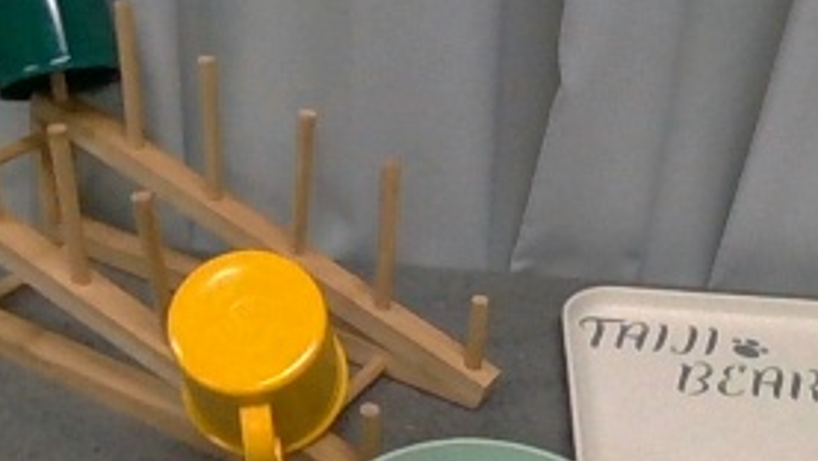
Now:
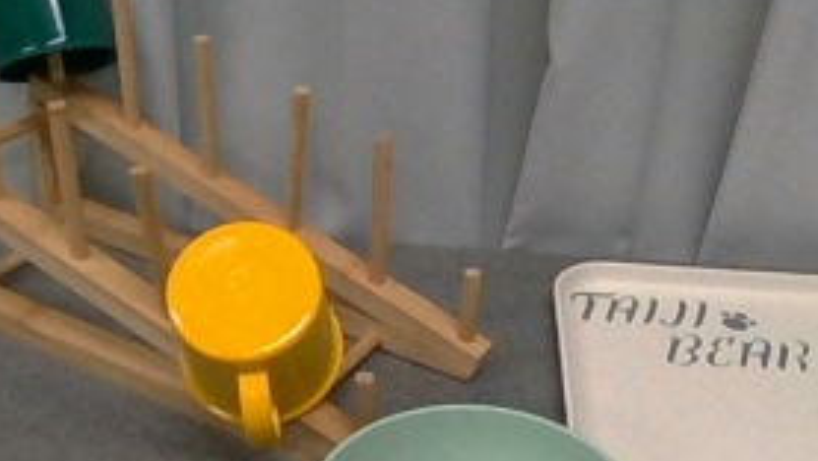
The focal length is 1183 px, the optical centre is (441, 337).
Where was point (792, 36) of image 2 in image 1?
[807, 60]
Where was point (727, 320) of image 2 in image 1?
[739, 347]
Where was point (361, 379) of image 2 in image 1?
[366, 411]
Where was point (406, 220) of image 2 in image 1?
[412, 242]
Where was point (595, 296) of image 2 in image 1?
[604, 322]
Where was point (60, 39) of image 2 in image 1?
[63, 58]
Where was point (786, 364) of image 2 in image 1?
[799, 394]
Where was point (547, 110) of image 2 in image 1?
[557, 133]
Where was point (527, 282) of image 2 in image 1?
[534, 305]
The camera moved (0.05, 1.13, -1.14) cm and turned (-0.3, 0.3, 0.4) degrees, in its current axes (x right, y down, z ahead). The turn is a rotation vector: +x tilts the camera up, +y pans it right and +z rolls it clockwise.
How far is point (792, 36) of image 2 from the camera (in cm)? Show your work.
Same point in image 1: (807, 60)
Lens distortion: small
Without the rotation = (807, 60) rotated by (0.3, -0.3, -0.4) degrees = (799, 51)
Shift in y = 51 - 36 = 15 px
Pixels from centre = 51 - 337 = -286 px
Depth = (focal length * move down - pixels from centre * move ahead) / shift = (1183 * 1.13 - (-286) * (-1.14)) / 15 = (1336.79 - 326.04) / 15 = 1010.75 / 15 = 67.4 cm
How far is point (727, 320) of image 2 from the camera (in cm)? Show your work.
Same point in image 1: (739, 347)
Lens distortion: small
Without the rotation = (739, 347) rotated by (0.3, -0.3, -0.4) degrees = (732, 339)
Shift in y = 339 - 320 = 19 px
Pixels from centre = 339 - 337 = 2 px
Depth = (focal length * move down - pixels from centre * move ahead) / shift = (1183 * 1.13 - 2 * (-1.14)) / 19 = (1336.79 - (-2.28)) / 19 = 1339.07 / 19 = 70.5 cm
